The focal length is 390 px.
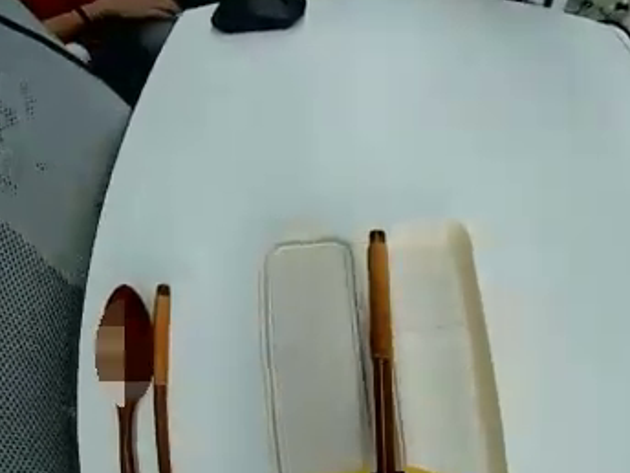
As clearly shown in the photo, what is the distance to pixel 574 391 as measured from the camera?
6.86 inches

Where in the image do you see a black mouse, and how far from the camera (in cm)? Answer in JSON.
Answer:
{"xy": [255, 8], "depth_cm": 34.4}

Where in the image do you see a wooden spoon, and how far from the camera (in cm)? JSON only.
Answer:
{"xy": [121, 373], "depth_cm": 19.5}

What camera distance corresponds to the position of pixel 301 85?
0.307m

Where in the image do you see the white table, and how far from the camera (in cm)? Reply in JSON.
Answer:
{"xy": [579, 145], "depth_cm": 26.1}

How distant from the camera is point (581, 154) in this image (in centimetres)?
25.7

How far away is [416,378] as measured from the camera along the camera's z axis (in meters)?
0.184

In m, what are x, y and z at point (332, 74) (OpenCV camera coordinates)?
(0.010, -0.139, 0.312)

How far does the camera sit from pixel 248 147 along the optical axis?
0.911 ft

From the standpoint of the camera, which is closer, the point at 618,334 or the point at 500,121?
the point at 618,334

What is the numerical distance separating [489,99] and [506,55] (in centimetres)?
8.4

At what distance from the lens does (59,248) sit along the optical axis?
245mm

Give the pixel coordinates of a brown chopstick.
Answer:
(376, 351)

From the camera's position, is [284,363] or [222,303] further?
[222,303]

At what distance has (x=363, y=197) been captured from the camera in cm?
24.7

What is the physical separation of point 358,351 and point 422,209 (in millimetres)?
99

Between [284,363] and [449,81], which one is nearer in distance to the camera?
[284,363]

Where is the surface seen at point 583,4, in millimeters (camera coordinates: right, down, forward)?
(1587, -1605, 1722)

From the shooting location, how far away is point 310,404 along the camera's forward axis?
18.9cm

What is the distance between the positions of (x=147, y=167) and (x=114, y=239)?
0.203 ft

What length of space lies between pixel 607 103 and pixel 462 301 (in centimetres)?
28.3
